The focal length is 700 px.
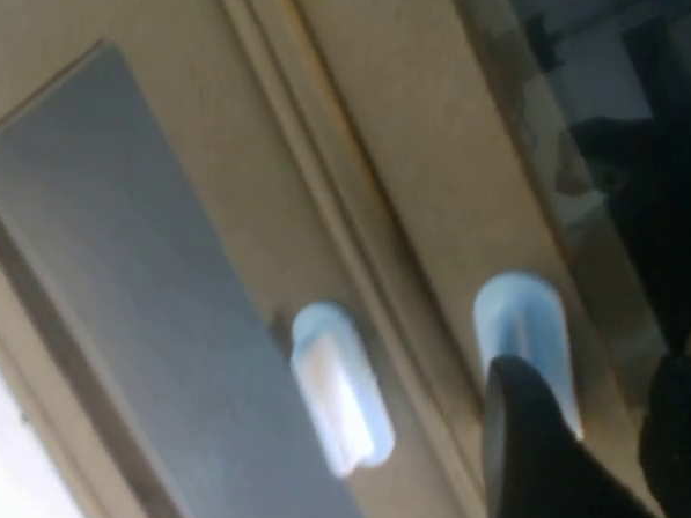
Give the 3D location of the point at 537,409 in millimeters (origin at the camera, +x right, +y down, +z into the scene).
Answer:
(25, 20, 93)

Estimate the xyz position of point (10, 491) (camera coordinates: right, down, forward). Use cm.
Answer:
(-10.7, 7.5, 22.2)

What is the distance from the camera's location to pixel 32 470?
23.0 cm

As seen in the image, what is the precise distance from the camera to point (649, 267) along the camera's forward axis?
12.5cm

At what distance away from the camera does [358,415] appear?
0.138 m

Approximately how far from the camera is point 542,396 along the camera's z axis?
0.321 feet

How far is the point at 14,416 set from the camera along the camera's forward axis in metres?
0.230

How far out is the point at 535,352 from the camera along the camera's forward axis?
118 millimetres

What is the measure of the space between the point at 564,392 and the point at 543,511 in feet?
0.178

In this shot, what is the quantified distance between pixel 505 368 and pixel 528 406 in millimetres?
14

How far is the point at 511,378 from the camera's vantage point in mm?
104

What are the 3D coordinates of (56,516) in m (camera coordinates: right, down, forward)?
(-0.096, 0.086, 0.231)

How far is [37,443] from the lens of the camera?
23.3 cm

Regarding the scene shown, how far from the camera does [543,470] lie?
79 millimetres
